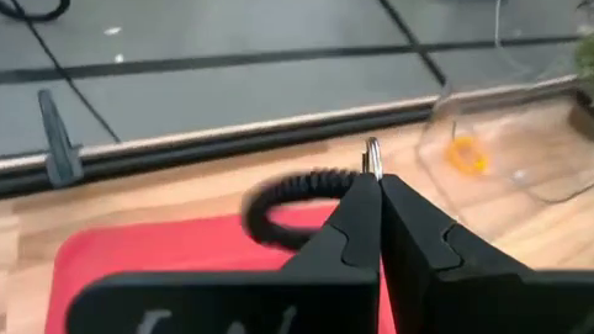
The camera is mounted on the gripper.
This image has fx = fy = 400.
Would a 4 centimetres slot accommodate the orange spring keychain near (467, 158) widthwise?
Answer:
Nope.
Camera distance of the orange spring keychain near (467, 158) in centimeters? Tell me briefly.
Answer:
The range from the camera to the orange spring keychain near (467, 158) is 52 centimetres.
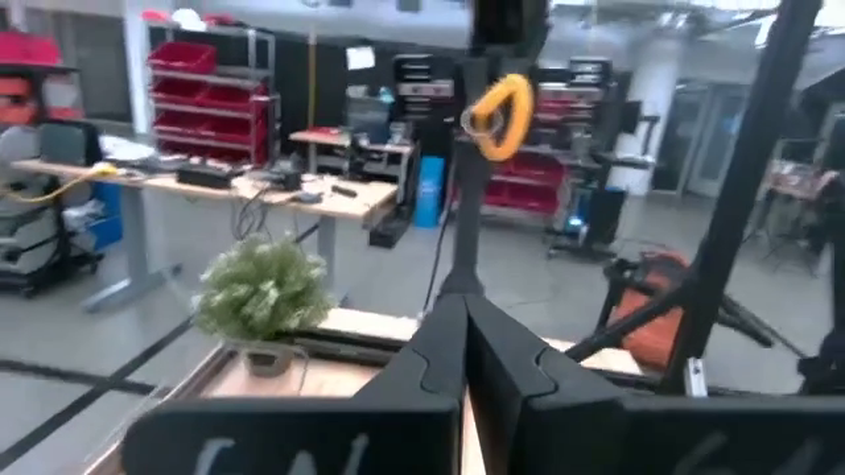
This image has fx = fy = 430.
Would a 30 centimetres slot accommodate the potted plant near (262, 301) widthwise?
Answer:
Yep.
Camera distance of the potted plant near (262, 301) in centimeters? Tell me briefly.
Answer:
The range from the camera to the potted plant near (262, 301) is 59 centimetres.
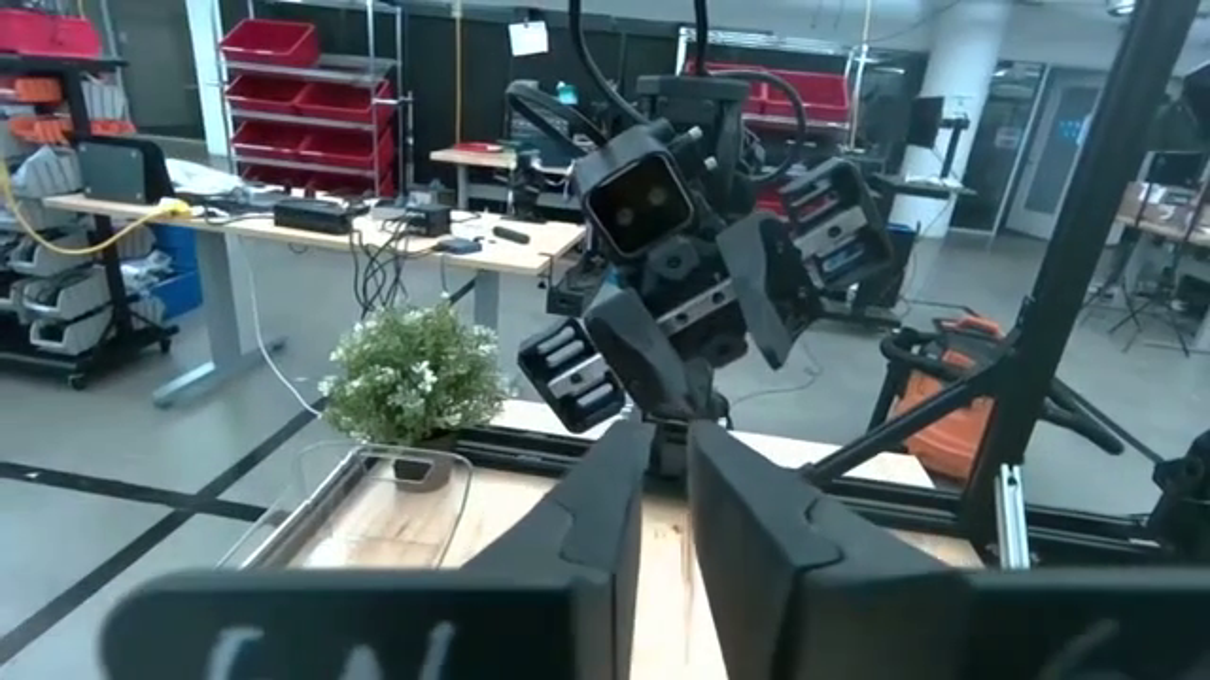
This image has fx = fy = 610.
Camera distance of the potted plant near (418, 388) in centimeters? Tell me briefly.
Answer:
The range from the camera to the potted plant near (418, 388) is 62 centimetres.
